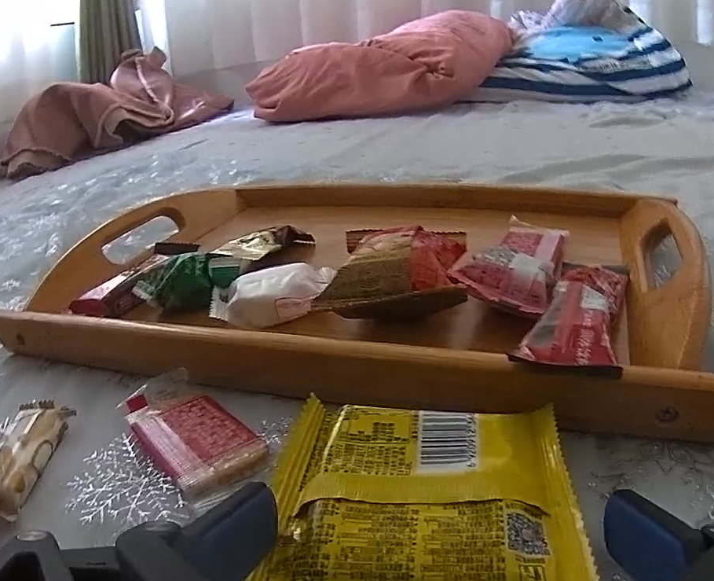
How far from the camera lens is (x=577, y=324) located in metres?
0.194

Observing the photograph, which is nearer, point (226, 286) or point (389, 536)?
point (389, 536)

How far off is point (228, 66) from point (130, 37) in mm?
351

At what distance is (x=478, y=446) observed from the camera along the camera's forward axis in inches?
6.53

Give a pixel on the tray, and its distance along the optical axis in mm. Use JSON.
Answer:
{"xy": [370, 369], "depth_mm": 208}

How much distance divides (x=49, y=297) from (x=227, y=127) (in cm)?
101.5

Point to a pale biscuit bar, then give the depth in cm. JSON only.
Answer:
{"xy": [20, 468], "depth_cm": 18.7}

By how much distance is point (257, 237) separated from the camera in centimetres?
34.8

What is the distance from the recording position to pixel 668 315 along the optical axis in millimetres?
210

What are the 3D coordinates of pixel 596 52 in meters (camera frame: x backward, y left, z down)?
(-1.143, -0.506, -0.539)

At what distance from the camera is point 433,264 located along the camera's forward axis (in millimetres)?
243

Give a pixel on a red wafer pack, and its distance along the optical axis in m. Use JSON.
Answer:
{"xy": [197, 444], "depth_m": 0.196}

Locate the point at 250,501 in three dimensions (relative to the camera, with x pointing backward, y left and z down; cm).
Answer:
(-12.2, 2.4, 4.5)

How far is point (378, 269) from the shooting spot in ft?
0.800

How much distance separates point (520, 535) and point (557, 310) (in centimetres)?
9.4

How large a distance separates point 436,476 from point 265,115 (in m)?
1.091

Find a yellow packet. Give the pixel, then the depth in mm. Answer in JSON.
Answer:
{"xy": [425, 503], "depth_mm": 148}

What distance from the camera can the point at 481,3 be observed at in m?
1.495

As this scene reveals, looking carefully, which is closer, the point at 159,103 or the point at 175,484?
the point at 175,484

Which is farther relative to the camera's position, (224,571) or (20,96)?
(20,96)

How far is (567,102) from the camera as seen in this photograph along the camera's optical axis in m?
1.171
